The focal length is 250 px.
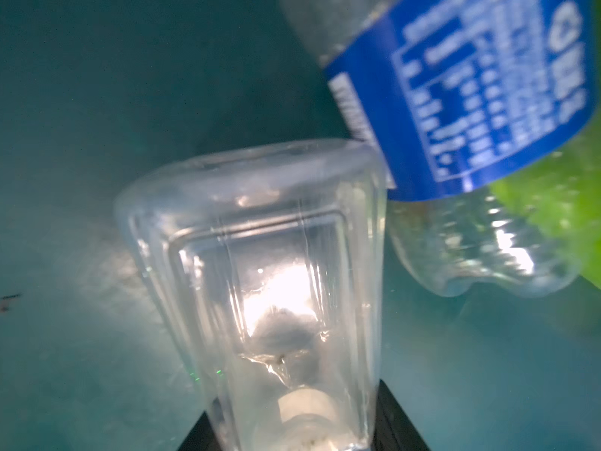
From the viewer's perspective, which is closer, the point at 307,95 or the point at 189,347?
the point at 307,95

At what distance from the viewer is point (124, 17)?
8.1 centimetres

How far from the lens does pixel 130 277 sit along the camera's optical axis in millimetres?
102

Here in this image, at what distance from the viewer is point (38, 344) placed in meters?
0.10

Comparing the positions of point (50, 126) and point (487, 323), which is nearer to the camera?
point (50, 126)

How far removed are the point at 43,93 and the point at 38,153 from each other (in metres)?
0.02

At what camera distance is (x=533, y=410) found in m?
0.20

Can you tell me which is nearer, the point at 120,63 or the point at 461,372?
the point at 120,63

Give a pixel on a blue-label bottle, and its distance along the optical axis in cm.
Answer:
[469, 98], 5.6 cm

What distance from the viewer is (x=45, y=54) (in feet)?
0.26

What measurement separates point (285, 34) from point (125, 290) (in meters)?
0.11

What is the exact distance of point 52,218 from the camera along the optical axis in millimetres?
91

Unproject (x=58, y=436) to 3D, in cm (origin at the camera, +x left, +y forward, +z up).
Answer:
(11.8, 11.4, -9.6)

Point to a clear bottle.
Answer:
(255,254)

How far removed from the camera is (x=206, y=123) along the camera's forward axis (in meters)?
0.09

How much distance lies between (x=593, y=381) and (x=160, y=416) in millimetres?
333

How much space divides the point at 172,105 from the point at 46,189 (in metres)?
0.05

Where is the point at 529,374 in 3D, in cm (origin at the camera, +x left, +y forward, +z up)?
(-17.2, 18.3, -10.4)

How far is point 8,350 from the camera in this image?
0.324 ft
